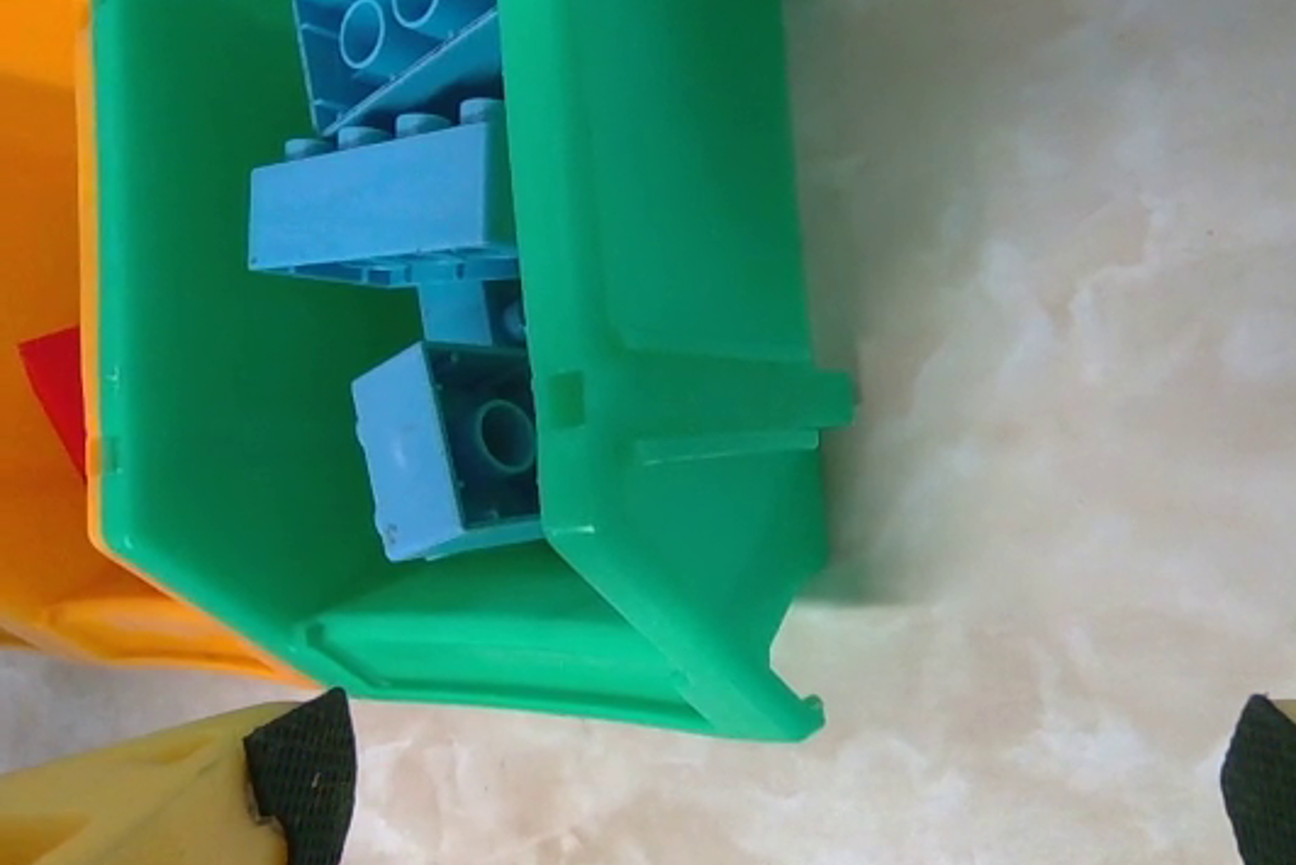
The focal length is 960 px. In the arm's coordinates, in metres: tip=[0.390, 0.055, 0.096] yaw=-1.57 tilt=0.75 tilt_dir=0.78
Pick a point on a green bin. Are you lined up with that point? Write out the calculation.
Green bin: pixel (658, 281)
Going straight down, the gripper lands at: (1052, 617)
Gap right in the picture ≈ -0.035 m
Gap up in the picture ≈ 0.052 m
Picture right, in the arm's axes = (cos(yaw), sin(yaw)) = (cos(-1.57), sin(-1.57)) = (0.001, -1.000)
Picture up, in the arm's axes = (-sin(yaw), cos(yaw)) = (1.000, 0.001)
Move = gap right × picture right + gap up × picture up = -0.035 × (0.001, -1.000) + 0.052 × (1.000, 0.001) = (0.052, 0.035) m
New position = tip + move = (0.390, 0.055) + (0.052, 0.035) = (0.442, 0.090) m
Distance to move = √(0.052² + 0.035²) = 0.063 m
Lined up (within 0.02 m)? 0.063 ≥ 0.02, so no
